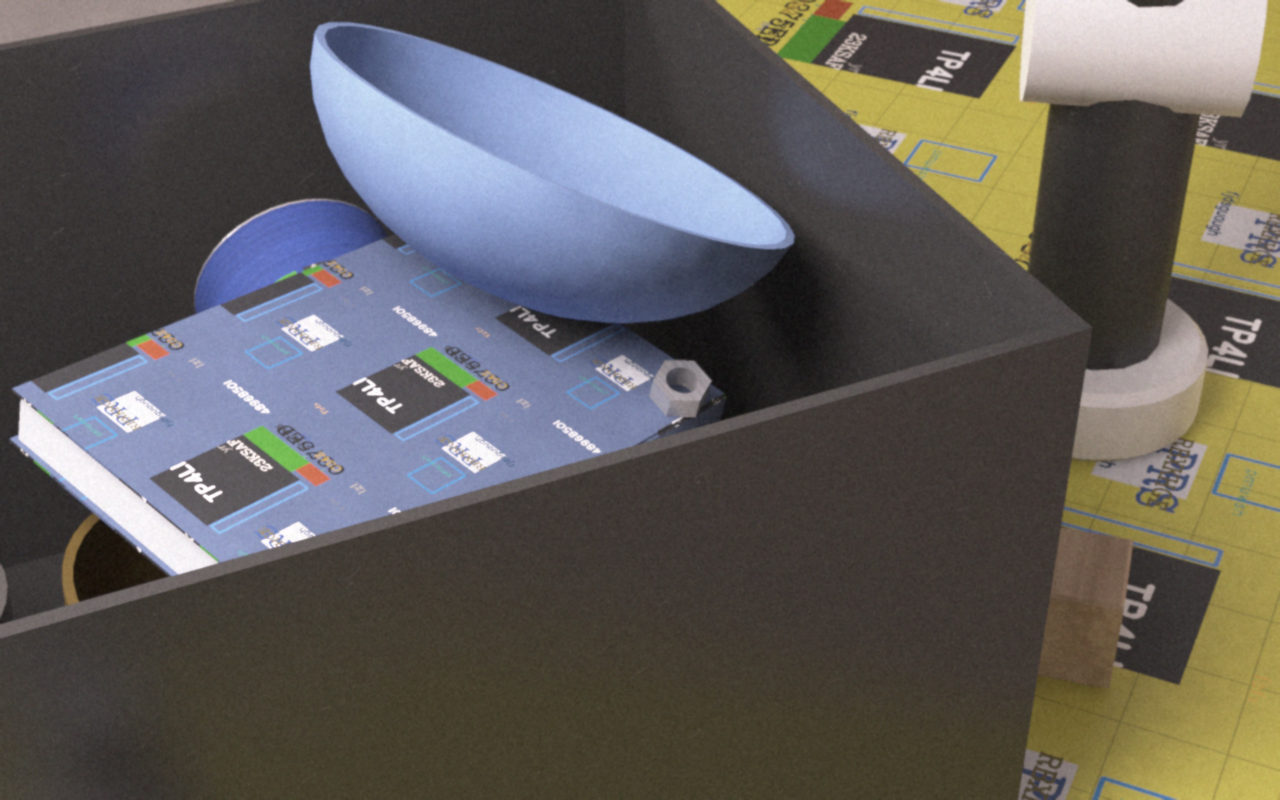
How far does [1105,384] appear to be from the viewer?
0.862 meters

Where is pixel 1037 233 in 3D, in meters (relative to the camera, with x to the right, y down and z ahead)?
(0.165, -0.069, 0.860)

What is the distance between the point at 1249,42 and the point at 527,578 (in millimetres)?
394

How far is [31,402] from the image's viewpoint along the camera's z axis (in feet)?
1.923

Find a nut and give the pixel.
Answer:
(682,377)

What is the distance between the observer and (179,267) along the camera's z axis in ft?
2.546

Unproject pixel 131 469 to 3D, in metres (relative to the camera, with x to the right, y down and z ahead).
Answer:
(-0.141, 0.019, 0.573)

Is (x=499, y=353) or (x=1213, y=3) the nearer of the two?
(x=499, y=353)

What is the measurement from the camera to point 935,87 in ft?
3.779

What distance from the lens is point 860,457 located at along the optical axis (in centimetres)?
55.4

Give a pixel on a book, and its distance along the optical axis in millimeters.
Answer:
[335,407], 614 millimeters

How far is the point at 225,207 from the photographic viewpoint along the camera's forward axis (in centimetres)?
77.0

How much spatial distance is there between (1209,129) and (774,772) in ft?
2.043

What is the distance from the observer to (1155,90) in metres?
0.786

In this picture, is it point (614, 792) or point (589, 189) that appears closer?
point (614, 792)

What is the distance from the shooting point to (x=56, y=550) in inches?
32.34

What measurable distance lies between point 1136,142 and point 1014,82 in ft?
1.178

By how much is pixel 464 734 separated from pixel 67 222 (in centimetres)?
29.8

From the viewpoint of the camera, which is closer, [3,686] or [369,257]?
[3,686]
